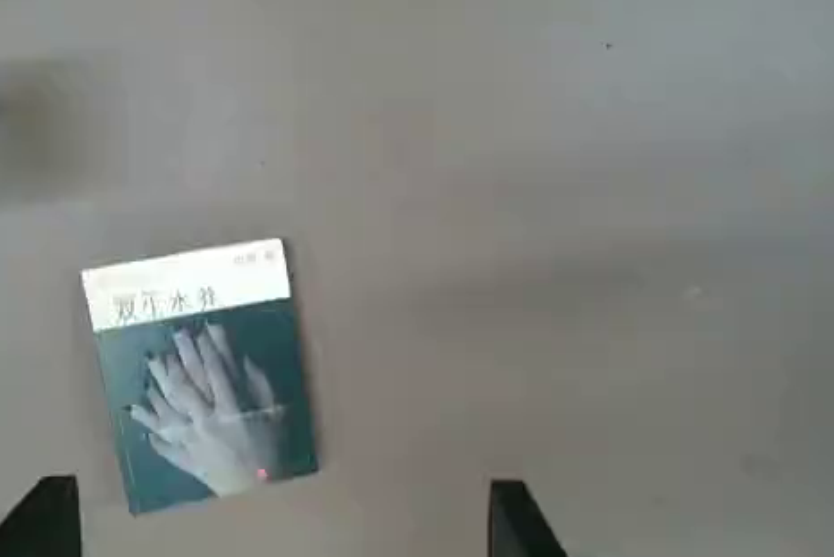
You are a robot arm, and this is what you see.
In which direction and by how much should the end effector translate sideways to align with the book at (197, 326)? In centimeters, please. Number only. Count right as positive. -10.5
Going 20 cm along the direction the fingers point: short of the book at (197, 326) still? Yes
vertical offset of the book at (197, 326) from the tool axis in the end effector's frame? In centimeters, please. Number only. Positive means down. 5.5
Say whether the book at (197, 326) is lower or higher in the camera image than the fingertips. Higher
